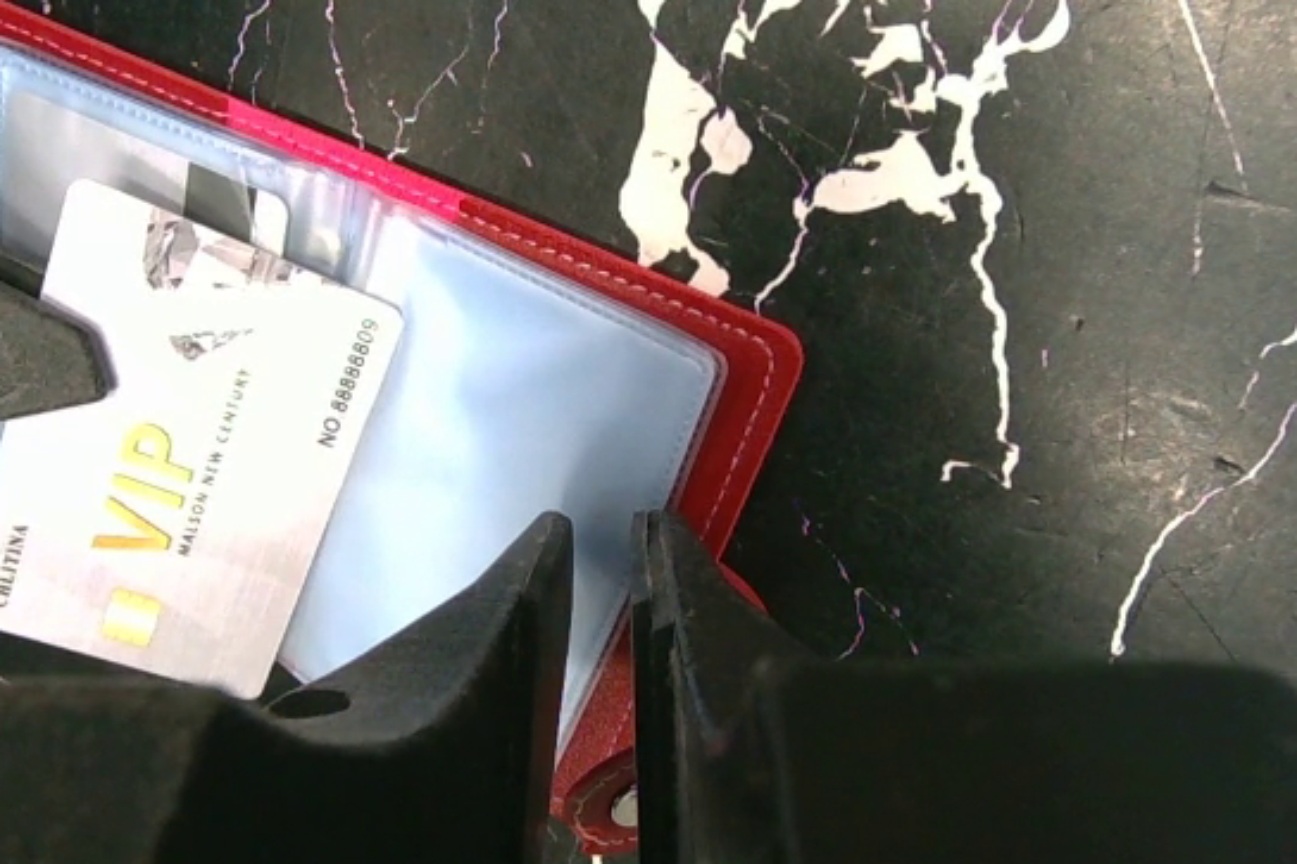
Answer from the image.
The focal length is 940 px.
the card at x=155, y=520_width:
4.7 centimetres
